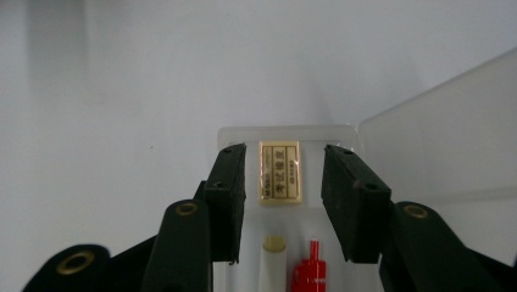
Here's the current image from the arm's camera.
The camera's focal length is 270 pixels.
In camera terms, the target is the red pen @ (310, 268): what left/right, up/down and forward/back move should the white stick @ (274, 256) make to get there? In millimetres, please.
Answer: 17 mm right; 5 mm down; 1 mm back
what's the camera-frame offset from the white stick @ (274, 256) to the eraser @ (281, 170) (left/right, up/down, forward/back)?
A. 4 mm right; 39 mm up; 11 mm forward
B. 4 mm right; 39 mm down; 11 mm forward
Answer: A.
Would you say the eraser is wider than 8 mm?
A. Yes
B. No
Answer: A.
